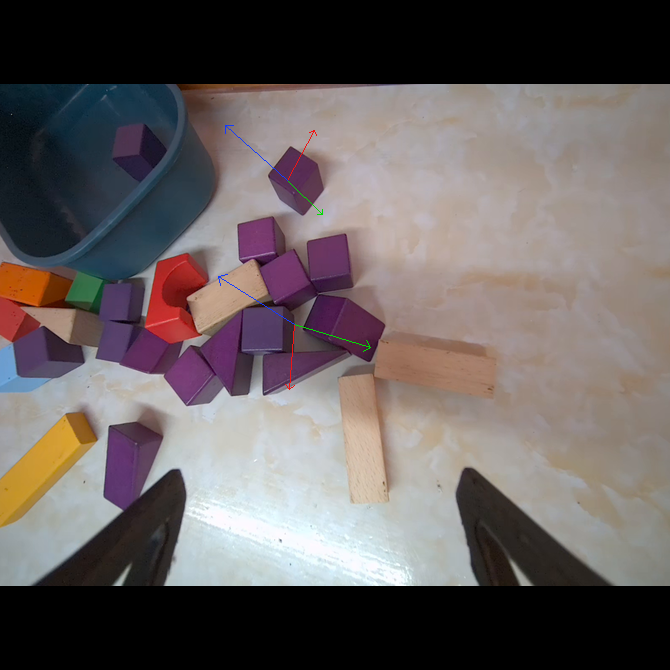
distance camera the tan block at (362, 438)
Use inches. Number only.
7.4

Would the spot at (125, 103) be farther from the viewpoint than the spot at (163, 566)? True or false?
true

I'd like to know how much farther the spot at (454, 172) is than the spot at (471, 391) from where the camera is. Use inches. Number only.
1.6

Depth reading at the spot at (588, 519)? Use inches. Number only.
7.2

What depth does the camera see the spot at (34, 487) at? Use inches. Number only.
8.3

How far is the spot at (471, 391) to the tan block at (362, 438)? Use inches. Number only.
3.0

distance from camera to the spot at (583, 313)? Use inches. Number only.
7.9

